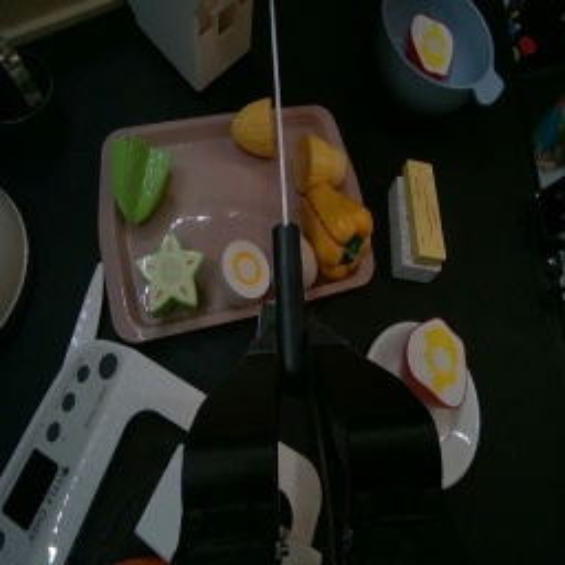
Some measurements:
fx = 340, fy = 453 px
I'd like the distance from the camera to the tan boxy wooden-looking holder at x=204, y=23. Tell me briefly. Estimated at 11.5 inches.
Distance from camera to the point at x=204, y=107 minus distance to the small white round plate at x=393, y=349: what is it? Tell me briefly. It's 2.0 inches farther away.
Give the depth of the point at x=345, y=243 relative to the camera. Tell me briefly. About 10.8 inches.
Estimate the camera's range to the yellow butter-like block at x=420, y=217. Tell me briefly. The yellow butter-like block at x=420, y=217 sits about 11.8 inches away.
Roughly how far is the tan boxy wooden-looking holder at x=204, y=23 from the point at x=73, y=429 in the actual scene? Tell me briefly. Around 10.1 inches.
